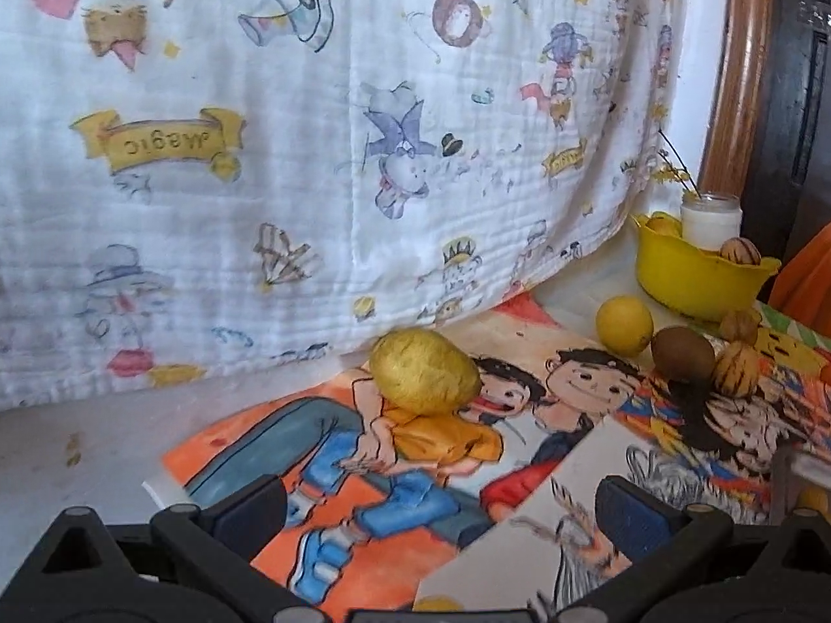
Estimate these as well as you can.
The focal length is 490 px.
> Which has the lower depth value, the dull yellow oval fruit at pixel 424,375 or the round fruit at pixel 624,319?
the dull yellow oval fruit
> What gripper opening do I need for the dull yellow oval fruit at pixel 424,375? (Unit: cm)
6.7 cm
> Distance of the cloth at pixel 225,142 from the lens? (Unit: cm)
16.8 cm
